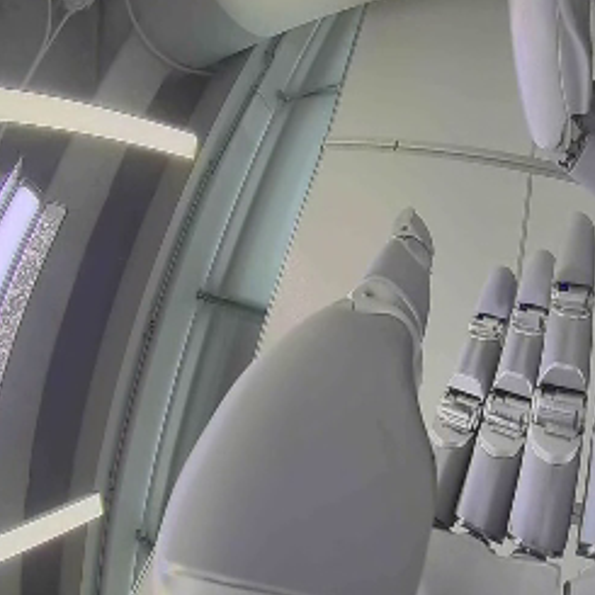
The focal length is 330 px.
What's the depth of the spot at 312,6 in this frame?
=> 142 cm.
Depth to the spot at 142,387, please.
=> 166 cm.
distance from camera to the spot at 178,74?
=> 200 cm.
